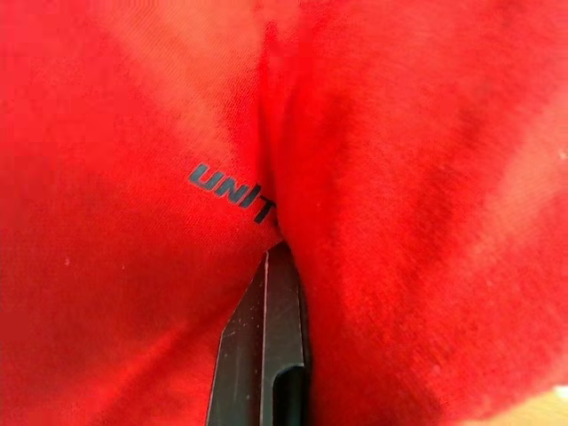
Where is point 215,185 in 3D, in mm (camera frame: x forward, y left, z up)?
(92, 18, 6)

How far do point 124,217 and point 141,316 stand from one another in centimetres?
2.6

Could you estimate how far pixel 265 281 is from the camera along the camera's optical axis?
0.074 m

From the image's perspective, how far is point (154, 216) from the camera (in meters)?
0.088

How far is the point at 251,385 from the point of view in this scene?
0.057 m

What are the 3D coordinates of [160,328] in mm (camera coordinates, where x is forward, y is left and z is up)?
(89, 32, -30)

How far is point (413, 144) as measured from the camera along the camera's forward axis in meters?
0.061

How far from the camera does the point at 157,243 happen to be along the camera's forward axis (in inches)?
3.46

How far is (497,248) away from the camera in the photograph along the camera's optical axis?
55mm

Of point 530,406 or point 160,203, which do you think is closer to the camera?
point 530,406

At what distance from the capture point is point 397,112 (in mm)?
63

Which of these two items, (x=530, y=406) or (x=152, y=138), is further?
(x=152, y=138)

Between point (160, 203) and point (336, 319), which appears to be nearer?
point (336, 319)

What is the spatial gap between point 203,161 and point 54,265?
0.047 m

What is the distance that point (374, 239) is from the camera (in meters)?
0.061

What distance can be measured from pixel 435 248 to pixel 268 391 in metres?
0.038

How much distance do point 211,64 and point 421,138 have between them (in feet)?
0.179

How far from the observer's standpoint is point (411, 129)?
0.201 feet

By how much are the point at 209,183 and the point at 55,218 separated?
0.127 feet

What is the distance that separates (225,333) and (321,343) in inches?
0.70

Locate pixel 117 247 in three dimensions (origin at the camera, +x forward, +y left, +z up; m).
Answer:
(0.089, 0.043, -0.010)
